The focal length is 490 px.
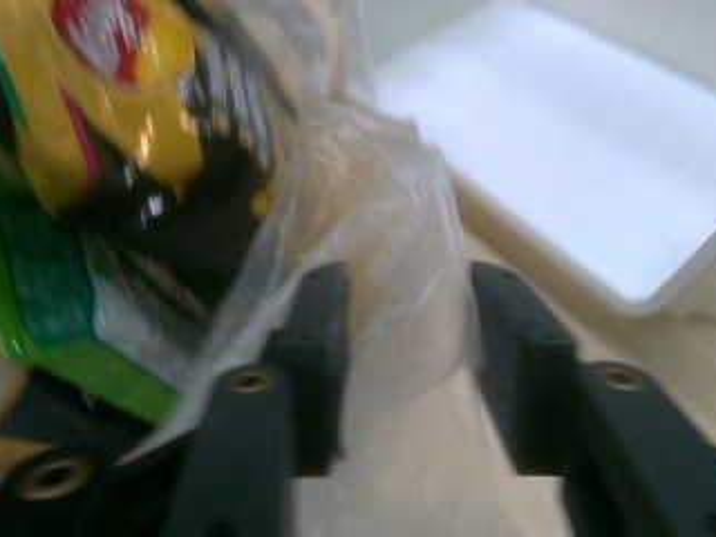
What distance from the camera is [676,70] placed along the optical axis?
334 mm

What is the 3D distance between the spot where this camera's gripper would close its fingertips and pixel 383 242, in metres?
0.03

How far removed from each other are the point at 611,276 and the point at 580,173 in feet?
0.24

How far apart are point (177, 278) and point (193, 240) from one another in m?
0.01

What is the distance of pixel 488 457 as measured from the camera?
206 mm

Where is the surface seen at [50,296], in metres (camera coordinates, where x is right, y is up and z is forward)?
(-0.080, -0.007, 0.126)

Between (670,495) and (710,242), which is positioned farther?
(710,242)

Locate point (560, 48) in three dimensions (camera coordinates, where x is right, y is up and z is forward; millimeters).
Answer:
(151, 164, 359)

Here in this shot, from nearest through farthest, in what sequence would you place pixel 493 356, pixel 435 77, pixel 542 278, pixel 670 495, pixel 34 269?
pixel 670 495 < pixel 493 356 < pixel 34 269 < pixel 542 278 < pixel 435 77

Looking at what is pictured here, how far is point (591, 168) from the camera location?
295 mm

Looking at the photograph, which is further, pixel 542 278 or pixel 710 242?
pixel 542 278

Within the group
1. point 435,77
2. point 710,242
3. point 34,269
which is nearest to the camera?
point 34,269

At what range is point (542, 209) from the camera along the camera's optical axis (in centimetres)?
28.3

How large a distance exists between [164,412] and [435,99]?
0.901ft

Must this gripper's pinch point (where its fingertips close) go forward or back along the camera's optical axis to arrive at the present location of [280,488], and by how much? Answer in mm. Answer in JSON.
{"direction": "back", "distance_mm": 63}

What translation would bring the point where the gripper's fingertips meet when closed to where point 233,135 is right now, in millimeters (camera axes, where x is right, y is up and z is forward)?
(-44, 45, 20)

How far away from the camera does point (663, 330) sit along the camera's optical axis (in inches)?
9.18

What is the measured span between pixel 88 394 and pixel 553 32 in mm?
390

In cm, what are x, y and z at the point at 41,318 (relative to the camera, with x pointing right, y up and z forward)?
(-8.1, -1.3, 12.4)

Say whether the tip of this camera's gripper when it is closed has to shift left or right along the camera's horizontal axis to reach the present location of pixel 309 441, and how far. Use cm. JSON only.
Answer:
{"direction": "left", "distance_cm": 1.8}

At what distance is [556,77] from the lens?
0.34 meters

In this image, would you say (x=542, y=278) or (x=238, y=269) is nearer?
(x=238, y=269)

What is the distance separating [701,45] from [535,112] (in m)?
0.12

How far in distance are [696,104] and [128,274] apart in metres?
0.36

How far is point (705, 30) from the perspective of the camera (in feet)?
1.01

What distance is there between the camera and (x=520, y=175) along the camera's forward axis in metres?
0.30

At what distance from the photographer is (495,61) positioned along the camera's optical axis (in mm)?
357
